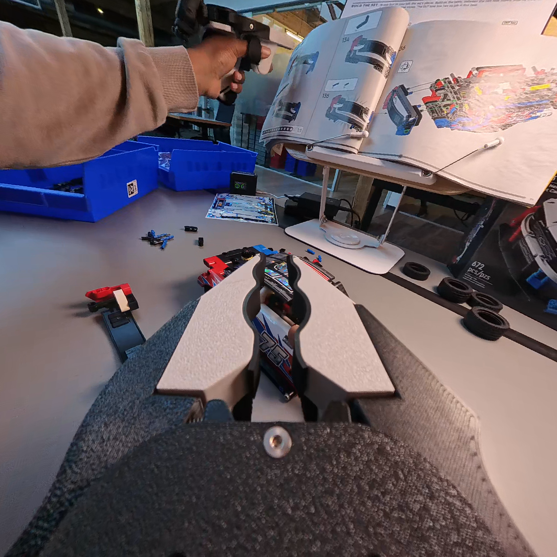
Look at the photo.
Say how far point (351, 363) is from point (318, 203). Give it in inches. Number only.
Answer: 21.6
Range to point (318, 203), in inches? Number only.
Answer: 22.5
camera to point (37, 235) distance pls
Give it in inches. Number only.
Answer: 14.0
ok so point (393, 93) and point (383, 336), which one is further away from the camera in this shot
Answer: point (393, 93)
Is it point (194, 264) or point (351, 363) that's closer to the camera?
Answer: point (351, 363)
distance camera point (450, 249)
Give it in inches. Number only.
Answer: 98.9
